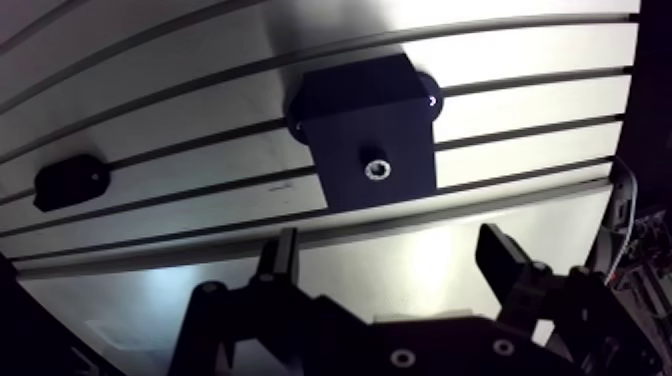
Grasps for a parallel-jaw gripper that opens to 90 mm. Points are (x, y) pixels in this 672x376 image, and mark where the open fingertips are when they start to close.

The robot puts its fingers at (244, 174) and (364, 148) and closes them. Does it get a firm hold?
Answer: No

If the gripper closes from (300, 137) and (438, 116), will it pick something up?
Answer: Yes

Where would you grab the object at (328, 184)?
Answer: [[305, 152], [438, 127]]

